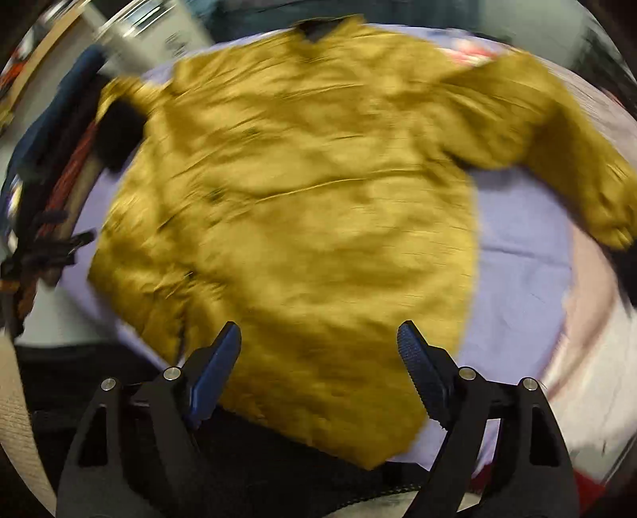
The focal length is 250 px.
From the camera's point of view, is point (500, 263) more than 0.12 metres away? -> yep
